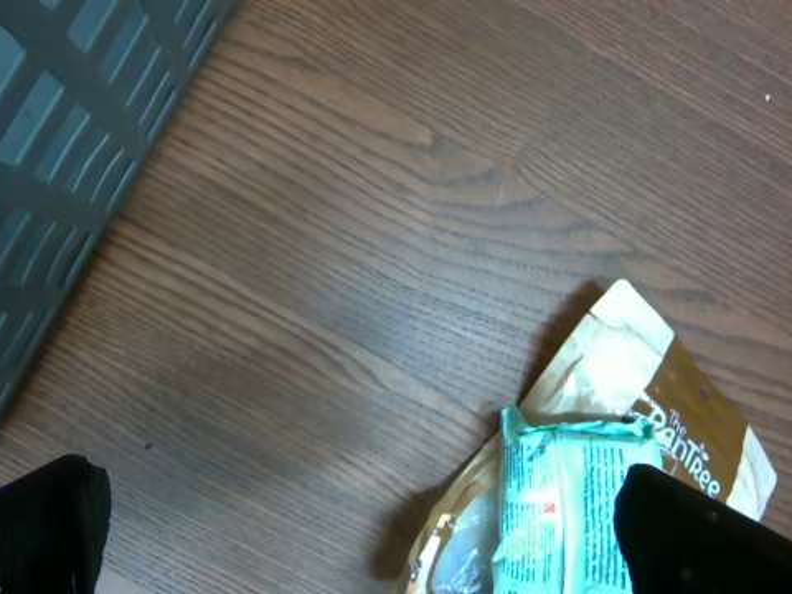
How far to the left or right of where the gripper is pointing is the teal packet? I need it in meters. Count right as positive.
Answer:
0.098
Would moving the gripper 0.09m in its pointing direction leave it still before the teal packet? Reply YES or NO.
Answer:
YES
